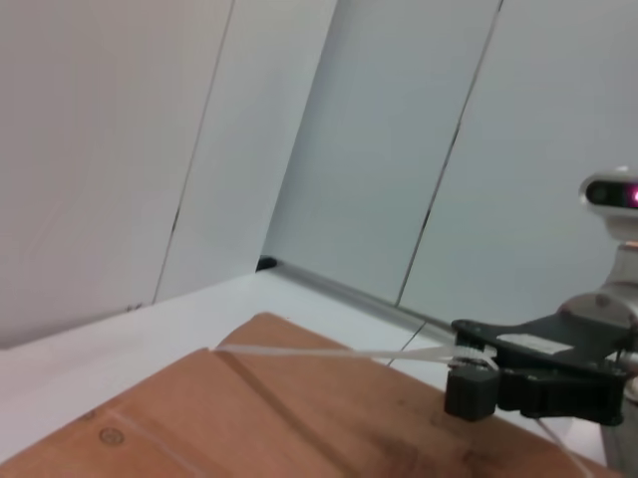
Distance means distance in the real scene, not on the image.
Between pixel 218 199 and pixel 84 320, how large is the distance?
0.337 m

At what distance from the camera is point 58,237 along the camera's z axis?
797 millimetres

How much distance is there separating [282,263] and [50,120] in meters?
0.849

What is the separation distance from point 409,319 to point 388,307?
5.3cm

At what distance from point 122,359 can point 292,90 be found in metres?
0.653

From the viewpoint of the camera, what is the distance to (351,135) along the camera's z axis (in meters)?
1.326

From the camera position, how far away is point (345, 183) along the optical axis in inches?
52.97

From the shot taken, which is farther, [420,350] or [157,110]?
[420,350]

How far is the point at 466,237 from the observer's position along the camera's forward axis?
125.9cm

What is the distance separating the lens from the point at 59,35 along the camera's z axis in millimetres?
678

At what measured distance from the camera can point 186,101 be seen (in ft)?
3.040

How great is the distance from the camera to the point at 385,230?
4.347ft

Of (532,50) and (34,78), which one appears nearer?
(34,78)

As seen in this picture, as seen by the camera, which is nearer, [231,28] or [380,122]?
[231,28]

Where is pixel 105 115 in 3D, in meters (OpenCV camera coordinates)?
(-0.266, -0.163, 0.786)

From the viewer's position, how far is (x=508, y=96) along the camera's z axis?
119.9cm

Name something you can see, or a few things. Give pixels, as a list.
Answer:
- box [249, 418]

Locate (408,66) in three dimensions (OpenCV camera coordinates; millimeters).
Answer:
(199, -365, 1264)
